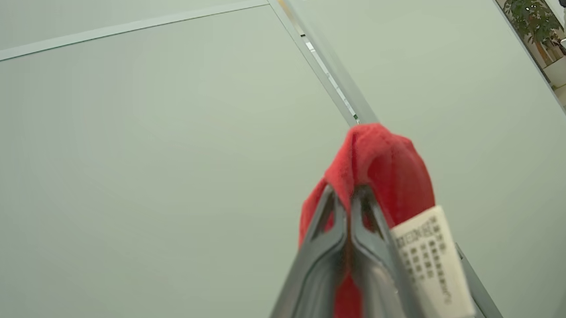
* **depth to the spot at pixel column 456, row 140:** 864 millimeters
* **distance camera to the spot at pixel column 280, row 95:** 717 millimeters
* **farther-by the spot at pixel column 445, row 26 vs the spot at pixel column 237, row 291:** 516 millimeters
* **the spot at pixel column 533, row 277 z-depth:** 776 millimeters
* **measured depth of the spot at pixel column 209, row 46:** 702 millimeters
* **the spot at pixel column 239, row 8 depth value:** 760 millimeters
